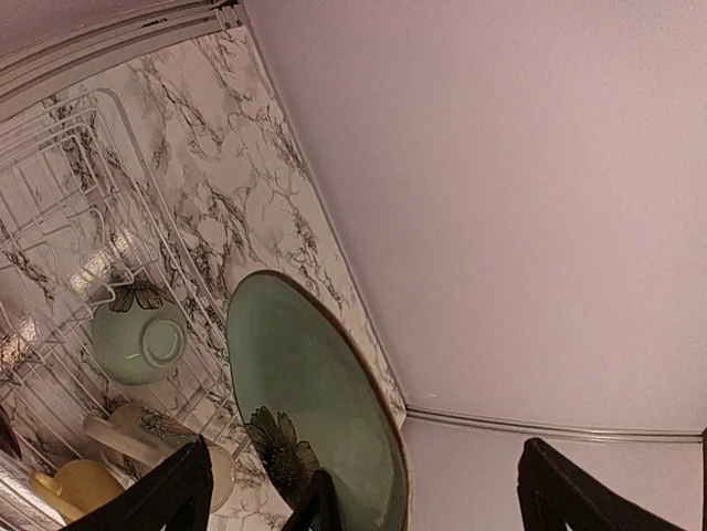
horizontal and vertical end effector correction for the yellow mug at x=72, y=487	left 27.8 centimeters, then down 20.1 centimeters
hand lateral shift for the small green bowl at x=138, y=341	left 22.1 centimeters
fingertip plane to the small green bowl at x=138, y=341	19.9 centimeters
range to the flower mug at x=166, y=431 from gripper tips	29.8 centimeters
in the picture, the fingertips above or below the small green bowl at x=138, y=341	below
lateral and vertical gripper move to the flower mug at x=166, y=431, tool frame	left 18.8 centimeters, then down 17.7 centimeters
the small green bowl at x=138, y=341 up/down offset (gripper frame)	down 10.7 centimeters
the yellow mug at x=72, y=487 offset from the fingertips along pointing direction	7.2 centimeters
